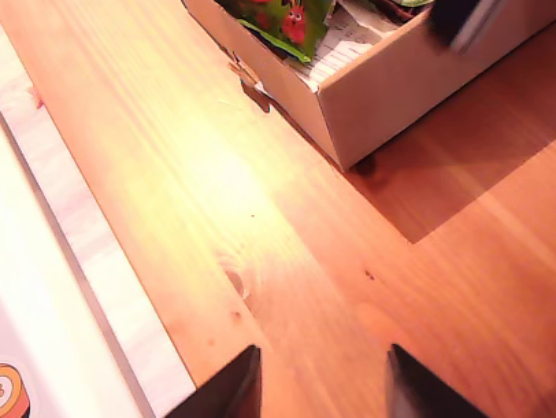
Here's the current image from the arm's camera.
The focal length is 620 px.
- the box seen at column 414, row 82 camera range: 330 mm
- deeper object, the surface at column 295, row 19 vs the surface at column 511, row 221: the surface at column 295, row 19
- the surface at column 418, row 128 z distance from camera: 354 mm
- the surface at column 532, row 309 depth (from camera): 282 mm
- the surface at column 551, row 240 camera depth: 296 mm
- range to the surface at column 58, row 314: 350 mm
